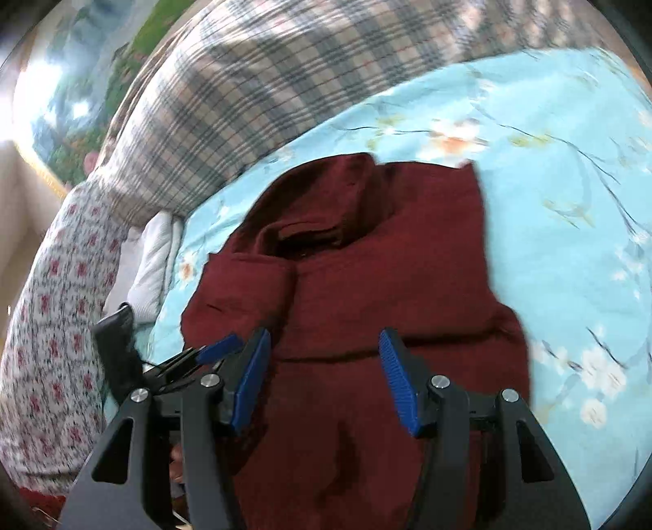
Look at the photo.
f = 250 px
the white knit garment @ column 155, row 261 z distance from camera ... 22 inches.
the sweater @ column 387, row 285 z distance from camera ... 9 inches.
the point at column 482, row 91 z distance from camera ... 10 inches.
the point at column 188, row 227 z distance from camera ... 24 inches.
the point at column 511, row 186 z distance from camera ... 7 inches.
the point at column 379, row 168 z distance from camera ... 11 inches.
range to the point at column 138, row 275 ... 21 inches.
